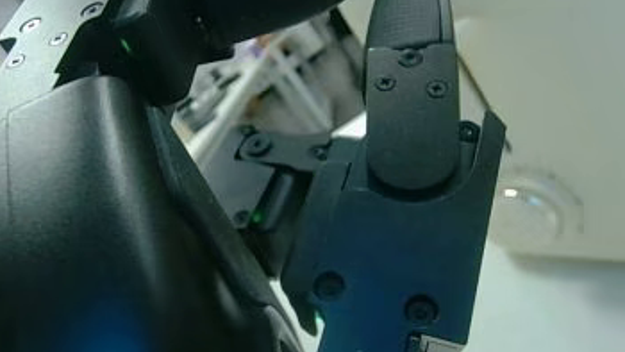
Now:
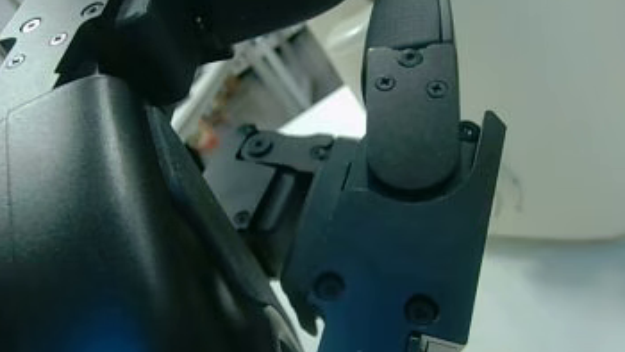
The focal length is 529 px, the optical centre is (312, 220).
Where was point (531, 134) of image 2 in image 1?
[597, 155]
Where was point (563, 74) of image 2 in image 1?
out of view
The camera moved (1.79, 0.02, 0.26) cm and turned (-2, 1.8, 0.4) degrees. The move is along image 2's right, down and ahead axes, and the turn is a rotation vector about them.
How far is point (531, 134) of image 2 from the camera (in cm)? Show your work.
In image 1: (597, 155)
Lens distortion: small
Corrected for the turn = (597, 155) rotated by (2, -1.8, -0.4) degrees = (577, 135)
Disparity in x = 577 - 531 = 46 px
Pixels from centre = 577 - 312 = 265 px
Depth = (focal length · move right - pixels from centre · move ahead) / disparity = (529 · 1.79 - 265 · 0.26) / 46 = (946.91 - 68.9) / 46 = 878.01 / 46 = 19.1 cm
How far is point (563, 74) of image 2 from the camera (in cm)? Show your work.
In image 1: out of view, so can't triangulate
Depth by eye ≈ 17.3 cm
